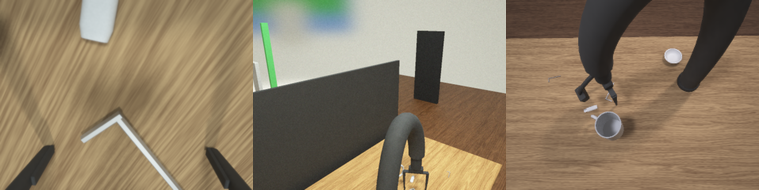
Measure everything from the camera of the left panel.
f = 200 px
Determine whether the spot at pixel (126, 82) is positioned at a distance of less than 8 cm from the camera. no
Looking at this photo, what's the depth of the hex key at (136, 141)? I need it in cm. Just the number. 12.3
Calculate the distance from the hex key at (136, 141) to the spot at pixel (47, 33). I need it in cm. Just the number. 8.0
